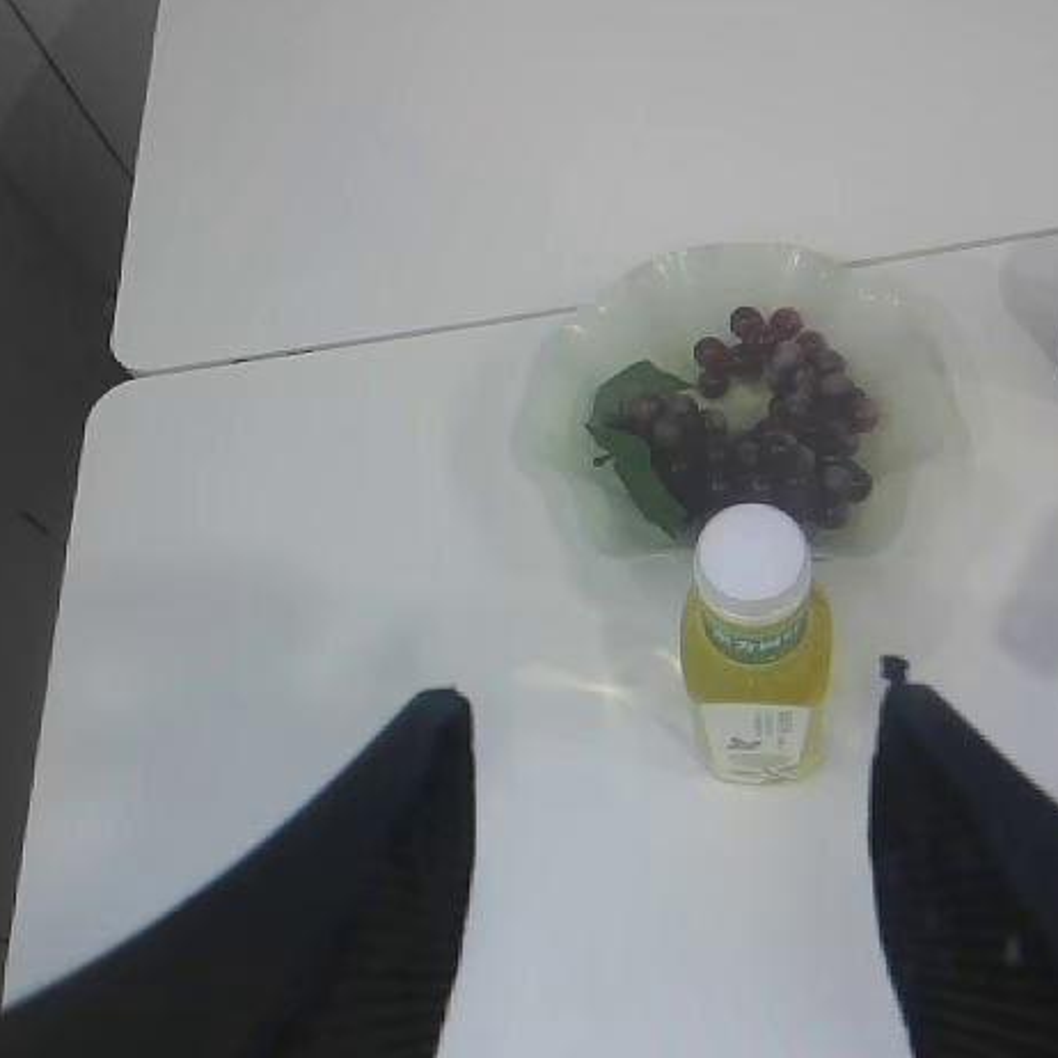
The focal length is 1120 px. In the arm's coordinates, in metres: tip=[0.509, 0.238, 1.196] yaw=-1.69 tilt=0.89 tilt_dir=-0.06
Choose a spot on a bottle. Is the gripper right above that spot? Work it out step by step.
Bottle: at (754, 624)
Going straight down, the gripper lands at: (731, 1043)
Gap right in the image ≈ 0.014 m
Gap up in the image ≈ 0.119 m
Image right, in the arm's axes = (cos(yaw), sin(yaw)) = (cos(-1.69), sin(-1.69)) = (-0.119, -0.993)
Image up, in the arm's axes = (-sin(yaw), cos(yaw)) = (0.993, -0.119)
Move = gap right × image right + gap up × image up = 0.014 × (-0.119, -0.993) + 0.119 × (0.993, -0.119) = (0.117, -0.028) m
New position = tip + move = (0.509, 0.238) + (0.117, -0.028) = (0.626, 0.210) m
Length of the move = √(0.117² + (-0.028)²) = 0.120 m
Lined up (within 0.02 m)? 0.120 ≥ 0.02, so no
